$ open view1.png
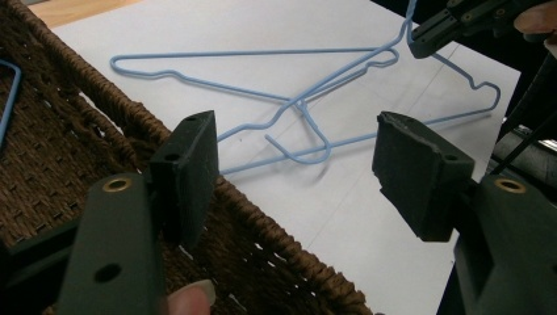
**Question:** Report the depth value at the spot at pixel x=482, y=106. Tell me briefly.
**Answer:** Depth: 40.0 centimeters.

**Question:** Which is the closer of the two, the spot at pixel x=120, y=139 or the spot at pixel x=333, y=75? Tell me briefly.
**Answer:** The spot at pixel x=120, y=139 sits closer.

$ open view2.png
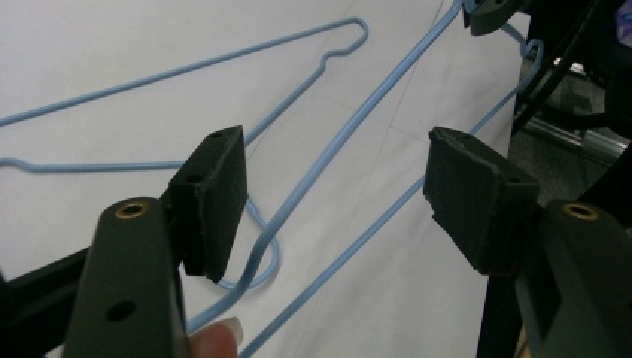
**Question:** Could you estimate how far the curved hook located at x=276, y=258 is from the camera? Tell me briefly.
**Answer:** Roughly 21.9 centimeters.

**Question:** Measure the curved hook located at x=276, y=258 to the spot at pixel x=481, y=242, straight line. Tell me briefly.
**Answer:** approx 15.7 centimeters

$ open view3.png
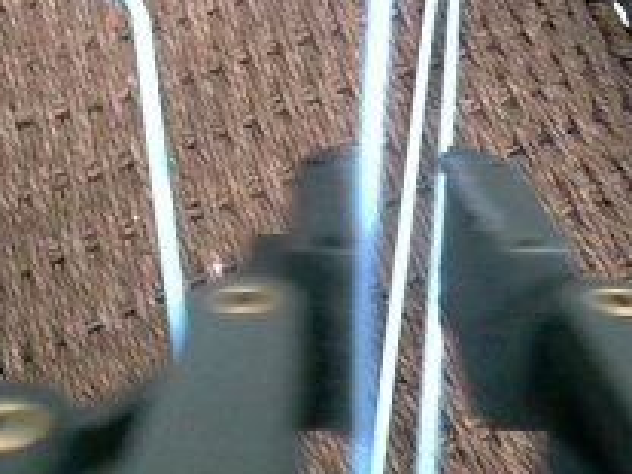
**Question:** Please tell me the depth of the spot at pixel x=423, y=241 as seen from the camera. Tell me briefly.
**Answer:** Somewhere near 21.5 centimeters.

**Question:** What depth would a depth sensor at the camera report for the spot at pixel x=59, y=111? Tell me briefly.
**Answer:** Approximately 23.1 centimeters.

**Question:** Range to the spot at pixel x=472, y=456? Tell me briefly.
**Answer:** Depth: 18.8 centimeters.

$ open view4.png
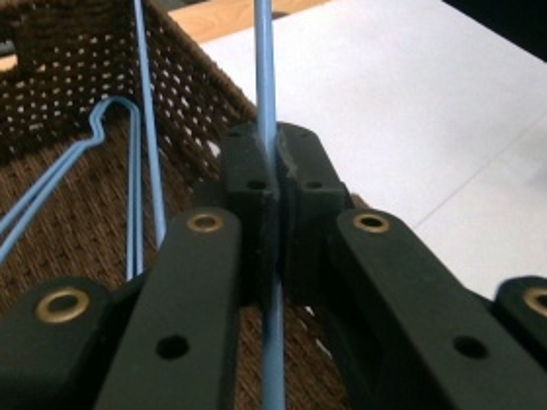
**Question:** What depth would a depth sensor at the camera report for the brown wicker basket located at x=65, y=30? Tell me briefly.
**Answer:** Maybe 28.9 centimeters.

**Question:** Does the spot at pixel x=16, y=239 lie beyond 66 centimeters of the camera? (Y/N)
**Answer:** N

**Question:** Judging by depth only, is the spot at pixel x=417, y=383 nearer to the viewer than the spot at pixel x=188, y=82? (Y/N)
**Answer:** Y

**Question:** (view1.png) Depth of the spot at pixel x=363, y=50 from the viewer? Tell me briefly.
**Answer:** Close to 43.1 centimeters.

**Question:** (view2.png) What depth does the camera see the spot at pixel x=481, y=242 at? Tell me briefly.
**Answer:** Its depth is about 8.4 centimeters.

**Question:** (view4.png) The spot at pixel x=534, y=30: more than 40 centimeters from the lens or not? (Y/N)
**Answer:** Y

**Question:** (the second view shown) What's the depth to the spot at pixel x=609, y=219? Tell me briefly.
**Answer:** Around 6.9 centimeters.

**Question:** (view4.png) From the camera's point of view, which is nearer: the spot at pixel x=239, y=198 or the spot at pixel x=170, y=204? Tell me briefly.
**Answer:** Should be the spot at pixel x=239, y=198.

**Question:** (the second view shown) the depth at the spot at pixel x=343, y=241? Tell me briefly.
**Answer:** The camera is 23.3 centimeters from the spot at pixel x=343, y=241.

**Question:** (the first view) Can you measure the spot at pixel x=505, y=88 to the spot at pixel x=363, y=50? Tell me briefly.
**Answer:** It comes to 22.7 centimeters.

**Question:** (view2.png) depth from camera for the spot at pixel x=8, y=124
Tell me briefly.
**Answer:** That's 23.9 centimeters.

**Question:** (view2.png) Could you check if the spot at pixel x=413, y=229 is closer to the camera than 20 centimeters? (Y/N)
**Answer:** N

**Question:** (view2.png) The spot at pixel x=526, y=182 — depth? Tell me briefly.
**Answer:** Depth: 7.6 centimeters.

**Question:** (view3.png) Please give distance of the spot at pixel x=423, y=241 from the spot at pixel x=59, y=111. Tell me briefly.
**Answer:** It comes to 13.1 centimeters.

